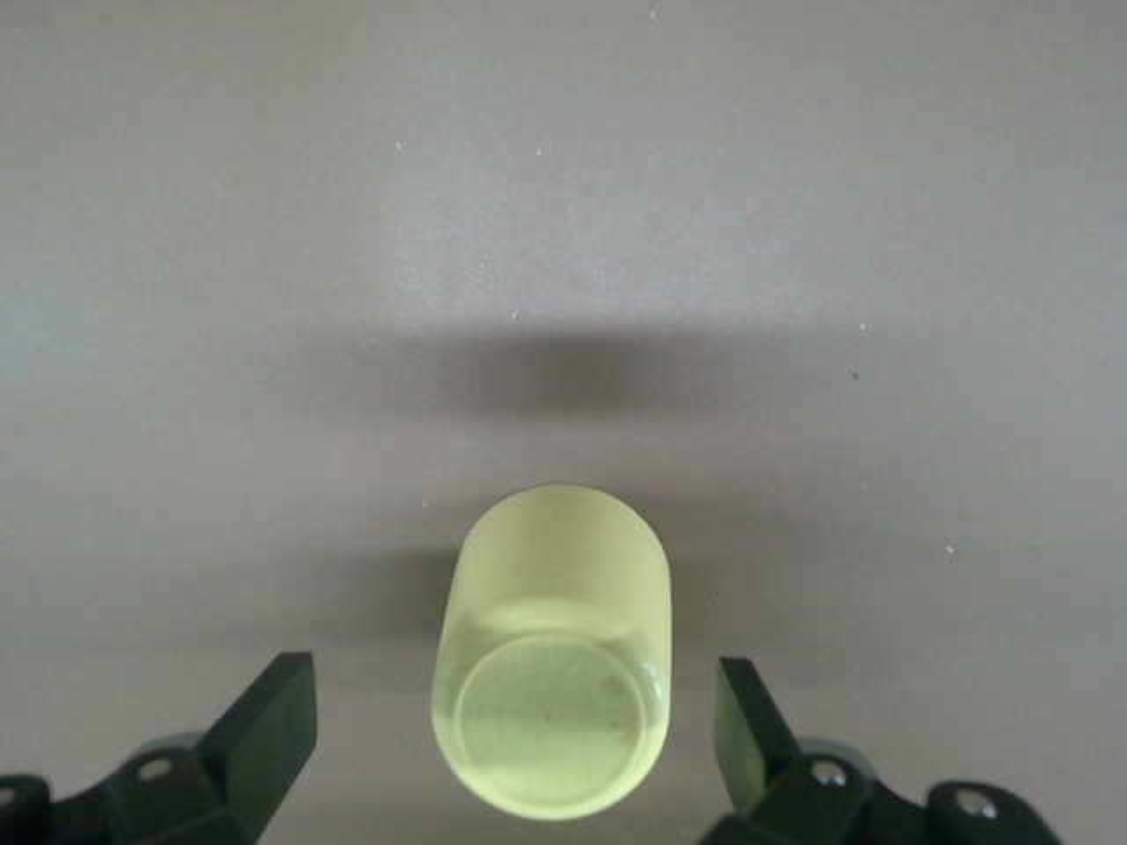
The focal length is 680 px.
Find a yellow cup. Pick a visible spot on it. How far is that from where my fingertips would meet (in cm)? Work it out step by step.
Where the fingertips would meet: at (523, 673), depth: about 16.4 cm
Yellow cup: at (550, 703), depth: about 15.7 cm
Forward = object depth - fingertip depth = 15.7 - 16.4 = -0.7 cm
Right of the fingertips: about 0.7 cm
Down from the fingertips: about 0.4 cm
Distance = sqrt(forward^2 + right^2 + down^2) = sqrt((-0.7)^2 + 0.7^2 + 0.4^2) = 1.1 cm
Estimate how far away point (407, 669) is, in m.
0.246
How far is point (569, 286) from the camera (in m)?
0.226
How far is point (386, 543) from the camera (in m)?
0.240
